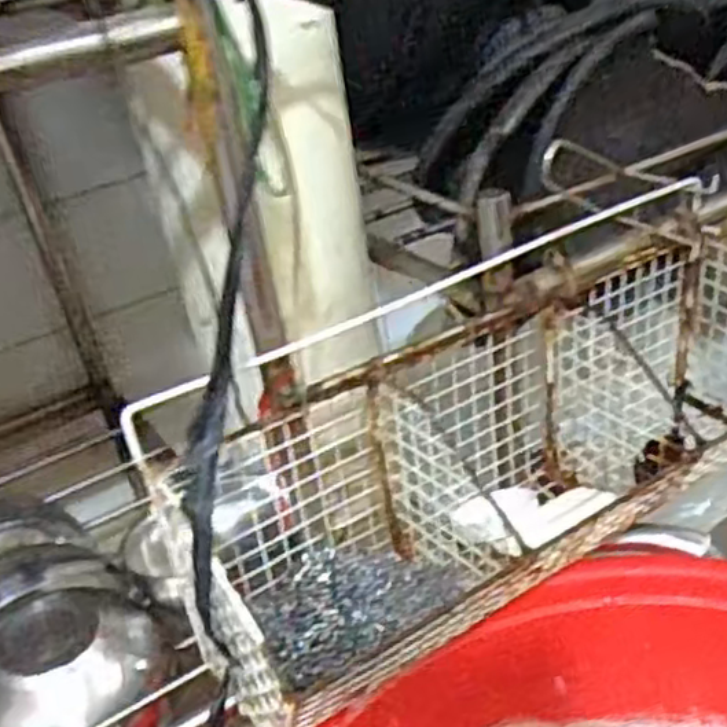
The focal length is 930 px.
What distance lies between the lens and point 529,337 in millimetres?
528

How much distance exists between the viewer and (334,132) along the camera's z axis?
0.536 m

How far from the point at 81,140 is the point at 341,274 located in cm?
30.6

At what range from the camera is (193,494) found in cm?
36.8

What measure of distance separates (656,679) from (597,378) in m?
0.205

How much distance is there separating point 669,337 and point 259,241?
0.308 meters

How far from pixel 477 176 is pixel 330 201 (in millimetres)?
83

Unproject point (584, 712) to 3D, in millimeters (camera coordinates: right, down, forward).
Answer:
(143, 226, 567)

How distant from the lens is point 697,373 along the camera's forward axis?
60.4cm

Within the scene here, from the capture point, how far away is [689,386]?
610 millimetres

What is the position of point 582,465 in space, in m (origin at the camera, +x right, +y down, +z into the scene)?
(0.135, 0.062, 0.559)

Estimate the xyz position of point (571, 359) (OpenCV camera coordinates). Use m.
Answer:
(0.118, -0.002, 0.525)

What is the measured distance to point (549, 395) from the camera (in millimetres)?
545

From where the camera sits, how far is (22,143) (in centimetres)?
76.1

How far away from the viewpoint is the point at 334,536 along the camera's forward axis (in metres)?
0.496

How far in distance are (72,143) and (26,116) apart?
0.113ft

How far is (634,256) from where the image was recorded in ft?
1.789
